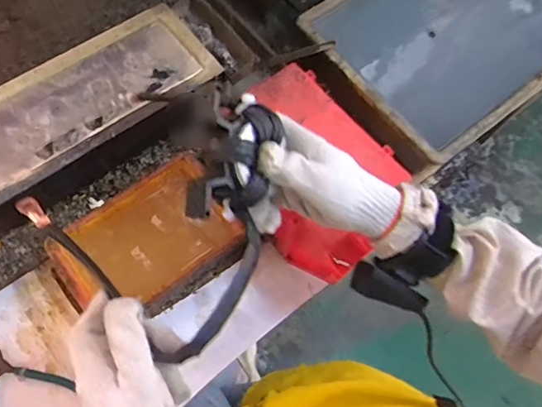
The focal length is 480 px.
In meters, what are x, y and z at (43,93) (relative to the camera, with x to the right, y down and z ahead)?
(-0.281, -0.135, 0.585)

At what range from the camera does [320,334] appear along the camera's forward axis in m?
1.478

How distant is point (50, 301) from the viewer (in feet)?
1.867

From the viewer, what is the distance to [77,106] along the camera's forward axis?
0.583m

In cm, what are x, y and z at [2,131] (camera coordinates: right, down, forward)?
(-31.9, -8.5, 56.1)

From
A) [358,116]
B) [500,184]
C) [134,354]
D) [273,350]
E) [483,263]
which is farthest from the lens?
[500,184]

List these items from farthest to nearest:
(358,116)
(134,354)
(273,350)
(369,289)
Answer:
(273,350) > (358,116) > (369,289) > (134,354)

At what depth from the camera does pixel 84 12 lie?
73.8 centimetres

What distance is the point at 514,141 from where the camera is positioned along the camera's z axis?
6.200ft

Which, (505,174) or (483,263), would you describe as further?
(505,174)

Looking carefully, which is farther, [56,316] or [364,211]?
[56,316]

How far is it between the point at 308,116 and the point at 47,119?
1.034 ft

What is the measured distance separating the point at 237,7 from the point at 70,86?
368mm

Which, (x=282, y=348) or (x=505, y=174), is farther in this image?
(x=505, y=174)

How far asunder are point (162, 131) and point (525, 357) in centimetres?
44.2

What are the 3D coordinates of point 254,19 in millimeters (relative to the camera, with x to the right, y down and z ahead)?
(-27, -308, 808)

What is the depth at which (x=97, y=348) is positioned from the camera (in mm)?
331

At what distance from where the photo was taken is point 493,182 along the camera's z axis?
1.782 metres

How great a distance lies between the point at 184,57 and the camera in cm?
62.6

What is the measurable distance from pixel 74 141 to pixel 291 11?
0.452 meters

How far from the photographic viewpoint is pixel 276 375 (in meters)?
0.661

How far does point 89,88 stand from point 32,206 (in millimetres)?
202

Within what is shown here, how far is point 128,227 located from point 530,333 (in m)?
0.421
